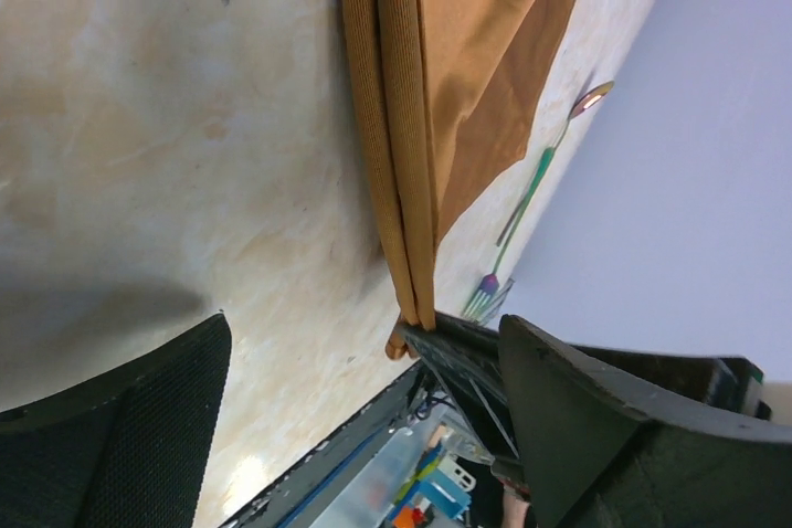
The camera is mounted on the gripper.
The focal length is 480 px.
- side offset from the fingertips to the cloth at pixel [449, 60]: right: 0.034 meters
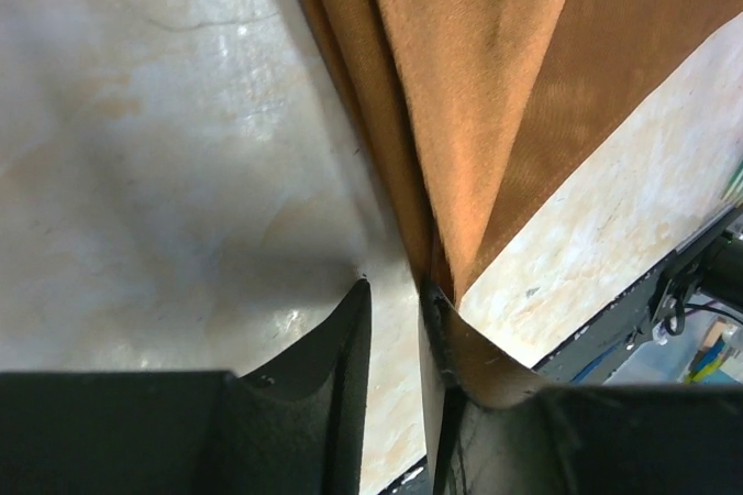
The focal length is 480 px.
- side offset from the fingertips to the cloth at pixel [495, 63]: right: 0.026 meters
